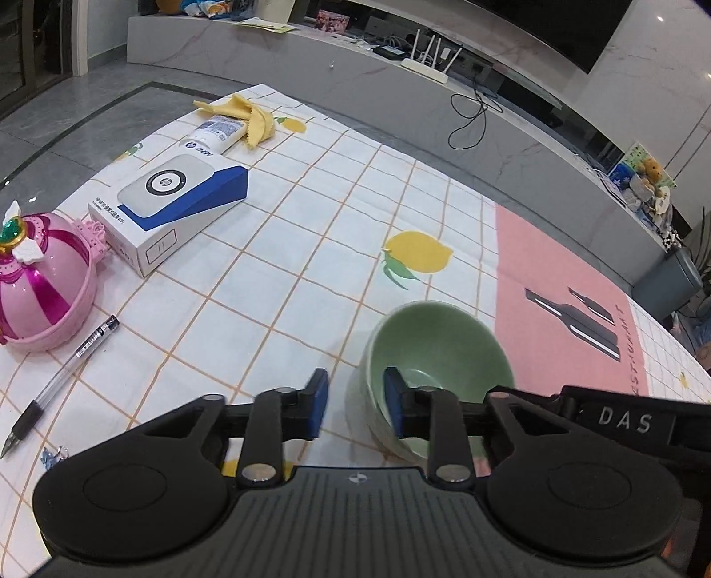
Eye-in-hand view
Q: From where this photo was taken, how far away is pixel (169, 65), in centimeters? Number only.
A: 118.5
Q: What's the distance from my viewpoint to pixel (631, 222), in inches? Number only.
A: 43.7
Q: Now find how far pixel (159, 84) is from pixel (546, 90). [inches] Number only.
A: 69.0
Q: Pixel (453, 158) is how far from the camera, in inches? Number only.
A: 49.0
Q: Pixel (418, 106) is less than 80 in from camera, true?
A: yes
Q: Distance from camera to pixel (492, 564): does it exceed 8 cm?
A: no
